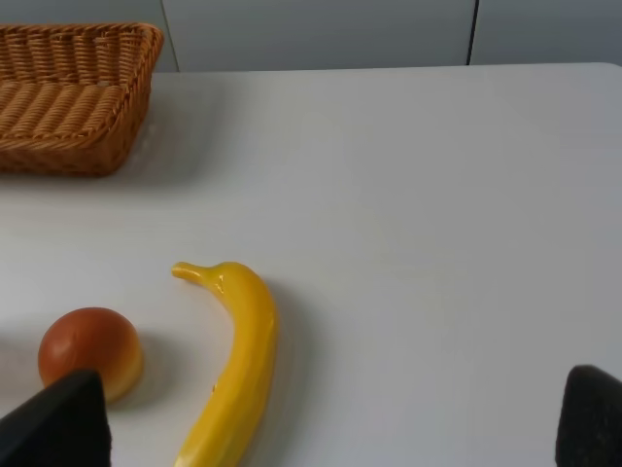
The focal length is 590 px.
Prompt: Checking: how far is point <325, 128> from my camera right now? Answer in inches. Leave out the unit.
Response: 23.5

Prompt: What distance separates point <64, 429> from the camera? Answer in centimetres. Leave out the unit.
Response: 10.1

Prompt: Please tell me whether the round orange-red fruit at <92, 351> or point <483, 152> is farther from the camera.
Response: point <483, 152>

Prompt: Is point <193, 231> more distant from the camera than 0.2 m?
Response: Yes.

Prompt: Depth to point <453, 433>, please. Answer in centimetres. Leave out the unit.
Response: 38.3

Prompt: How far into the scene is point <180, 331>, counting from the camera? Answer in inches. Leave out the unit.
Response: 17.4

